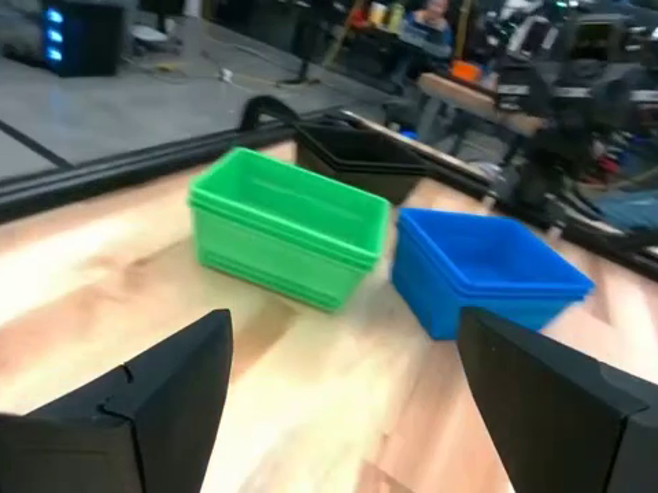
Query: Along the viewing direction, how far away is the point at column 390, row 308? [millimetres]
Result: 401 mm
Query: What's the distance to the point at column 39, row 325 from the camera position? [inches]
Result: 10.5 in
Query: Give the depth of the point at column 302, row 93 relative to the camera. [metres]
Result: 4.658 m
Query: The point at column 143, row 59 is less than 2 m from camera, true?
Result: no
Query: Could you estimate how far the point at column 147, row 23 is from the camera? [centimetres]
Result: 437.5 cm
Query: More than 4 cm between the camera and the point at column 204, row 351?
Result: yes
